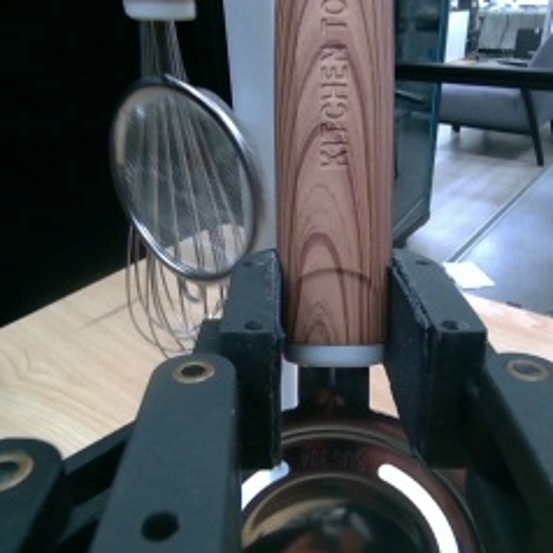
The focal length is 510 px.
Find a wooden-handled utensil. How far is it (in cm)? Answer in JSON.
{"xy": [335, 175], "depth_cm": 9.6}
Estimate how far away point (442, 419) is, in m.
0.078
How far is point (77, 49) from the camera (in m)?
1.124
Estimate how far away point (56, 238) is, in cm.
122.4
